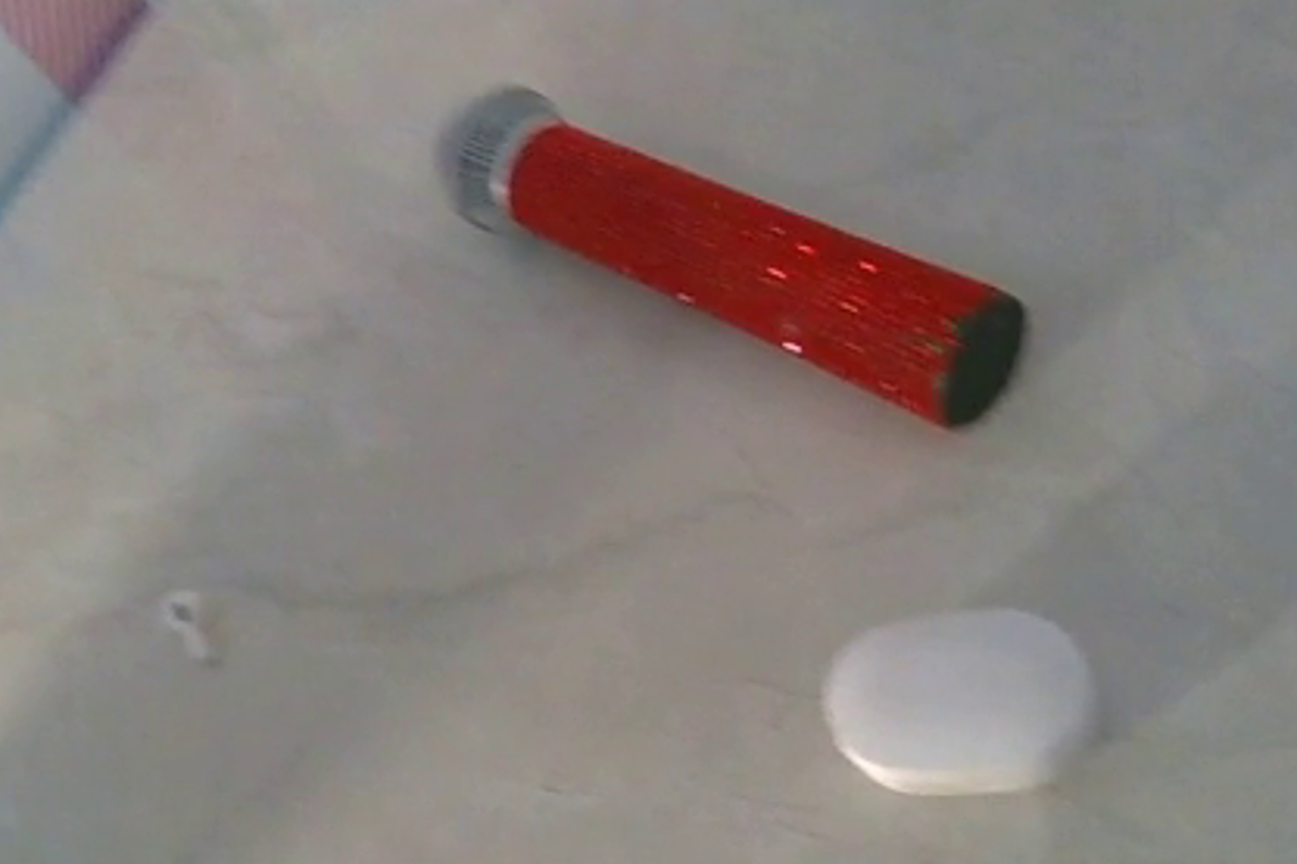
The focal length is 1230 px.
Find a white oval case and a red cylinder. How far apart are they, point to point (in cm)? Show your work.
White oval case: pixel (961, 700), depth ≈ 28.2 cm
Red cylinder: pixel (737, 263), depth ≈ 36.4 cm
Offset in the image plane ≈ 12.9 cm
Depth offset = 36.4 - 28.2 = 8.2 cm
Total distance = √(offset in the image plane² + depth offset²) = √(12.9² + 8.2²) = 15.3 cm
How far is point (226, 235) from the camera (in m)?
0.573
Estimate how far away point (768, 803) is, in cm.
32.0
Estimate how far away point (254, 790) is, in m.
0.405
